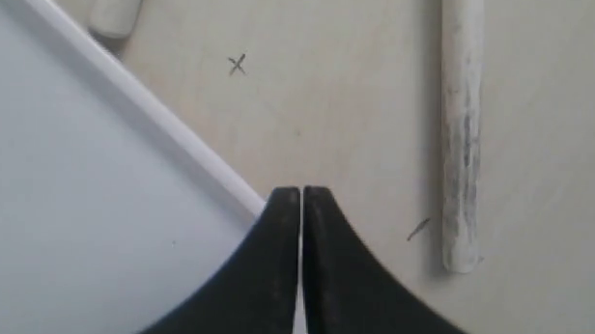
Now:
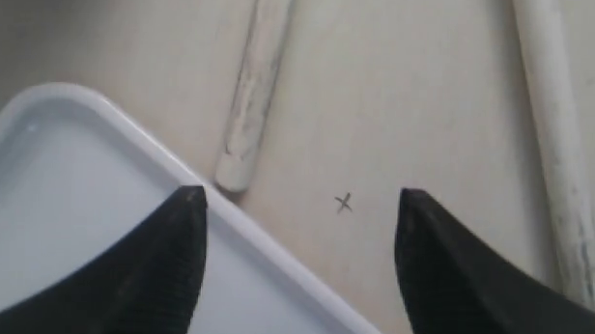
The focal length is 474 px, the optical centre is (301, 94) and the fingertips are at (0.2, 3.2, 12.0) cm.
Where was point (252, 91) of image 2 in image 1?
out of view
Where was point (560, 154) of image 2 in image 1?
[461, 20]
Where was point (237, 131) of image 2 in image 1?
out of view
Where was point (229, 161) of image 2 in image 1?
out of view
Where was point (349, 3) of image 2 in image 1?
out of view
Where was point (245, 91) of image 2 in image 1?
out of view
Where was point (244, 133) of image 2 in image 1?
out of view
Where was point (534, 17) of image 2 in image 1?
out of view
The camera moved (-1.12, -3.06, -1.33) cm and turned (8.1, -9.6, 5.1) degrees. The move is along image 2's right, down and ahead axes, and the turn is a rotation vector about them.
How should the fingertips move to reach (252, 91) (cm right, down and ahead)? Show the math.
Match in image 1: out of view, so can't triangulate
Depth ≈ 18.5 cm
Right of the camera = (x - centre x) × depth / focal length = (252 - 301) × 18.5 / 474 = -1.9 cm
Down from the camera = (y - centre y) × depth / focal length = (91 - 94) × 18.5 / 474 = -0.1 cm
From the fingertips = (right, down, depth) - fingertips = (-1.9, -0.1, 18.5) - (0.2, 3.2, 12.0) = (-2.1, -3.3, 6.5) cm
Between the fingers? no
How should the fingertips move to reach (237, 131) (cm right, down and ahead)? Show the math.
Match in image 1: out of view, so can't triangulate
Depth ≈ 18.7 cm
Right of the camera = (x - centre x) × depth / focal length = (237 - 301) × 18.7 / 474 = -2.5 cm
Down from the camera = (y - centre y) × depth / focal length = (131 - 94) × 18.7 / 474 = 1.5 cm
From the fingertips = (right, down, depth) - fingertips = (-2.5, 1.5, 18.7) - (0.2, 3.2, 12.0) = (-2.7, -1.7, 6.7) cm
Between the fingers? no
